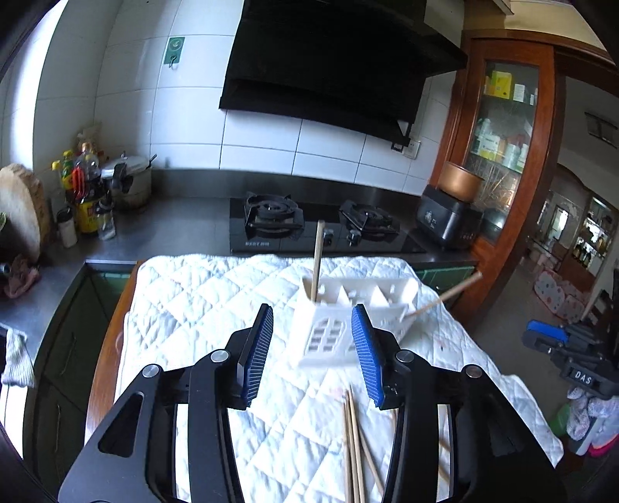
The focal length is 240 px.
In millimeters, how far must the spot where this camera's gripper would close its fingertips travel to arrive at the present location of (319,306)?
153

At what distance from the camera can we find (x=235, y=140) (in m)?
0.899

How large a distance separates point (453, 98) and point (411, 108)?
42.6 centimetres

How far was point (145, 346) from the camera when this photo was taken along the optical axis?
0.974 feet

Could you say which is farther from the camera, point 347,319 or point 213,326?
point 213,326

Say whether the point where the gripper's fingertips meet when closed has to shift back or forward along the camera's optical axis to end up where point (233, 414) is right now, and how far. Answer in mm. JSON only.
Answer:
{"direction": "forward", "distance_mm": 122}

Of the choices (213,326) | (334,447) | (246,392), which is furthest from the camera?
(213,326)

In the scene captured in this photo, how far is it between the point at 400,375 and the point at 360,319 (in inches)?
1.49

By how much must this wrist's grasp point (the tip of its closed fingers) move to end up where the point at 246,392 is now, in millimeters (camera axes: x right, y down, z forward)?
(-20, 10, -67)

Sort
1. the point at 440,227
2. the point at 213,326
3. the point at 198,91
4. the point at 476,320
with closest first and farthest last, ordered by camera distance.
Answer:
the point at 213,326 → the point at 198,91 → the point at 440,227 → the point at 476,320

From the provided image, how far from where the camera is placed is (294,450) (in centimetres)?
22.4

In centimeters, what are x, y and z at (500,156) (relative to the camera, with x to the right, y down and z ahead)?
(98.9, -49.5, 88.7)

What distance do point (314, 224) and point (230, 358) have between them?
84.2cm

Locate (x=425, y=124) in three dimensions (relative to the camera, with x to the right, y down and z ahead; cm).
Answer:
(63.8, -70.8, 110.1)

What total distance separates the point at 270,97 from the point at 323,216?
1.798 ft

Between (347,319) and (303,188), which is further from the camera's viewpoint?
(303,188)

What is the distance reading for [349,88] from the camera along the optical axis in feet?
2.706

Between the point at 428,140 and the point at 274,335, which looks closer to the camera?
the point at 274,335

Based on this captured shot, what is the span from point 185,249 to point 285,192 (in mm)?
583

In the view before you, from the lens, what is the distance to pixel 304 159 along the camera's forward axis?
104.1cm

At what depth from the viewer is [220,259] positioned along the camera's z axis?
0.548 m

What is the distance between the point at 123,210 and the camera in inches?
26.70

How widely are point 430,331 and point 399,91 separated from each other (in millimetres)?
1018

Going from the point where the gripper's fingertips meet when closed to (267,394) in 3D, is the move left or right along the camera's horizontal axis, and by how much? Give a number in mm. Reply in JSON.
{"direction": "left", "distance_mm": 63}

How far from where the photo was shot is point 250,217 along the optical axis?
77.3 centimetres

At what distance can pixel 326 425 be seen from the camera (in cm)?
26.6

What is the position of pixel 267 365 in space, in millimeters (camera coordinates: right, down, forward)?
(-70, 180, 339)
